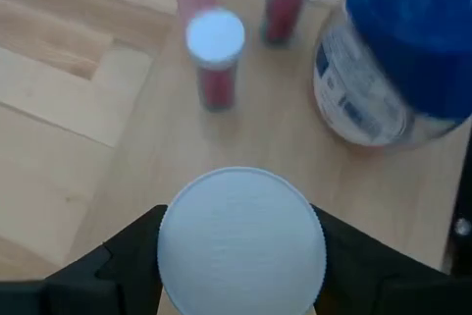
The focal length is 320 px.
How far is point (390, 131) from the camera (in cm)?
14.2
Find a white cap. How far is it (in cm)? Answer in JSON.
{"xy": [241, 246], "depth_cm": 8.3}
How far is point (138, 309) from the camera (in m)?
0.08
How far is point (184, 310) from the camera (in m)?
0.08
